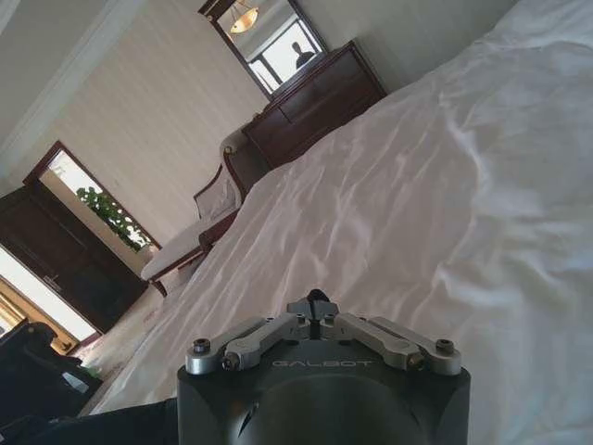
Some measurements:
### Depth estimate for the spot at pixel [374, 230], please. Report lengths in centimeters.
58.5 centimeters.

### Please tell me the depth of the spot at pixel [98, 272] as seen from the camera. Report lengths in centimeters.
Maybe 466.5 centimeters.

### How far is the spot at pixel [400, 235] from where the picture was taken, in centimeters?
The depth is 53.5 centimeters.

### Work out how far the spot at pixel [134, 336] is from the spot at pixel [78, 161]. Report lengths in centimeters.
roughly 217.7 centimeters

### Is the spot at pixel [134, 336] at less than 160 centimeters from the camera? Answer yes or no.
No

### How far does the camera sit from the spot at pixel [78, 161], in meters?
About 4.220 meters from the camera.

